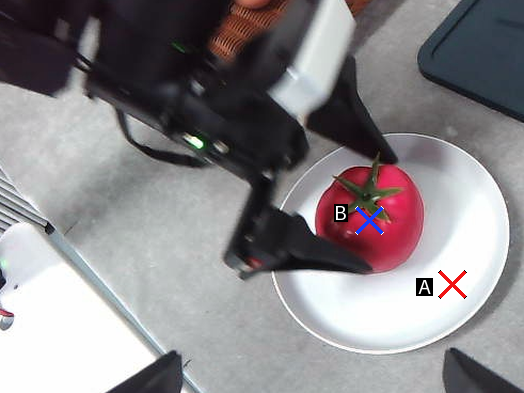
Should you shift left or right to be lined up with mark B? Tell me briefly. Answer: Aligning the TCP with mark B requires a shift to the right.
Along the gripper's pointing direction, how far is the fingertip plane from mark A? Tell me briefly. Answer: To be level with mark A, the gripper must still advance 21.4cm.
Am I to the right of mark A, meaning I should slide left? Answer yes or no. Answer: no
